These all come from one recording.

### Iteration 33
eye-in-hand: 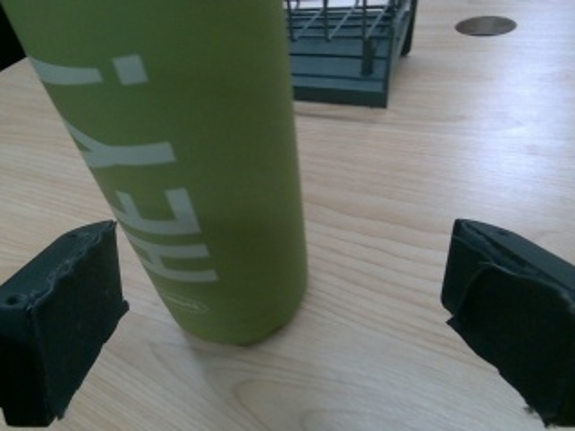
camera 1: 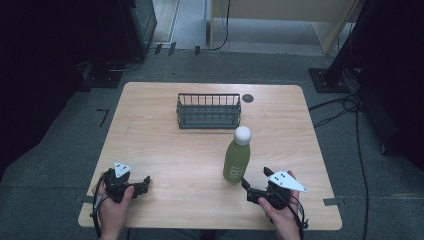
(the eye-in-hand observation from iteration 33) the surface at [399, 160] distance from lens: 10 inches
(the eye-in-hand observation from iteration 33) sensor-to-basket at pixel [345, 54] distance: 12 inches

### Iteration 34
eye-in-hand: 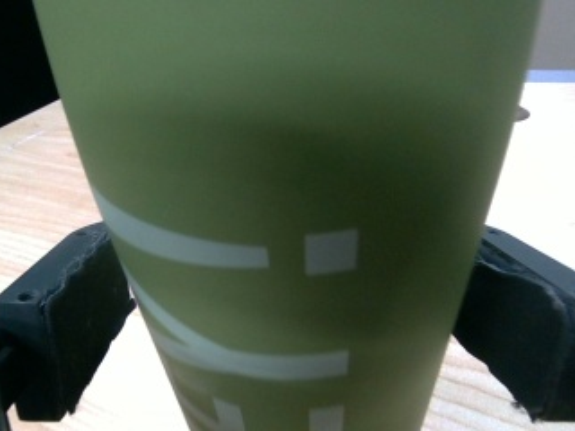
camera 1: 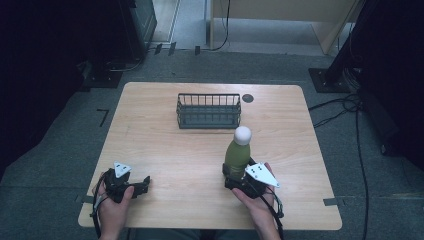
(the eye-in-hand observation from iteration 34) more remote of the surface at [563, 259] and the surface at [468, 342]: the surface at [563, 259]
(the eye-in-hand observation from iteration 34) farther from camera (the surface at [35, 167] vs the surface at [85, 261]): the surface at [35, 167]
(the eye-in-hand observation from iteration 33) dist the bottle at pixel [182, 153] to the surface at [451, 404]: 5 inches
